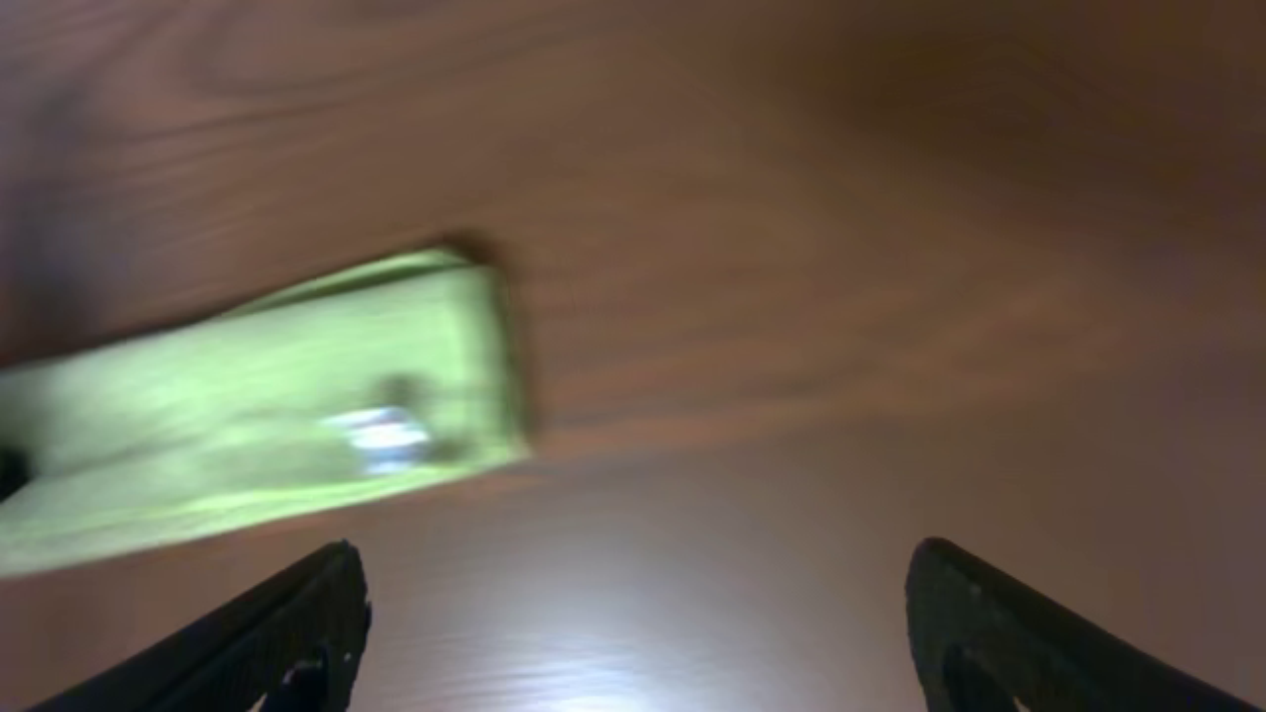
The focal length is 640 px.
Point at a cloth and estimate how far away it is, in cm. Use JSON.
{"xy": [179, 438], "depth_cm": 32.6}
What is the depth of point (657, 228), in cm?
27.7
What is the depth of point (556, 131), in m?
0.288
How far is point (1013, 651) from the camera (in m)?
0.070
